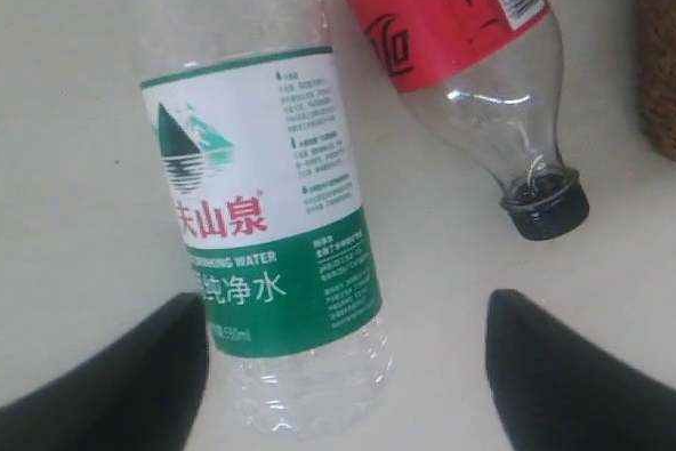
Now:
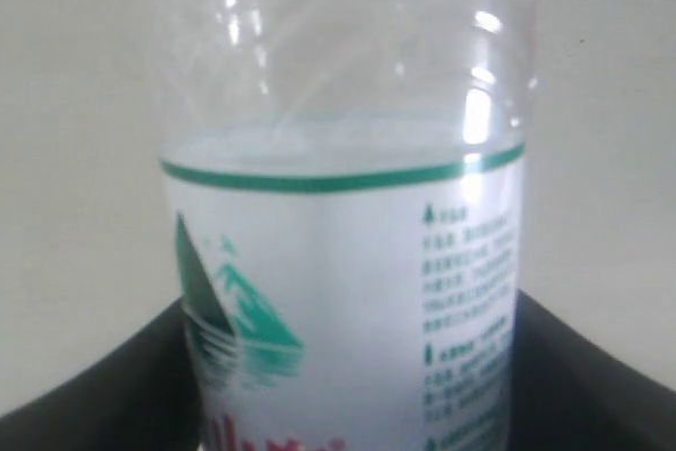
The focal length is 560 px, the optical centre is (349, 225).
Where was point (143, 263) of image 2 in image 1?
out of view
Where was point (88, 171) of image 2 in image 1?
out of view
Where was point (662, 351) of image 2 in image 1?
[387, 427]
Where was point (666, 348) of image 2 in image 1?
[390, 423]
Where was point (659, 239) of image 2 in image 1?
hidden
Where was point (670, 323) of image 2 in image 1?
[383, 395]
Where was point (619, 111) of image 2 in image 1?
hidden
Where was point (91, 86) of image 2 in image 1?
out of view
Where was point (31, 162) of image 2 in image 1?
out of view
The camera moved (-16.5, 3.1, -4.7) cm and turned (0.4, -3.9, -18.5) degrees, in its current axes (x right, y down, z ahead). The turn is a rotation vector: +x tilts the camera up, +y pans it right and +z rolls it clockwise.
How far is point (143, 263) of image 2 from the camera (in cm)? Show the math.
In image 1: out of view, so can't triangulate
Estimated depth ~ 25.2 cm
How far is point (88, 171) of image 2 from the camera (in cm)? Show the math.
In image 1: out of view, so can't triangulate
Estimated depth ~ 24.1 cm
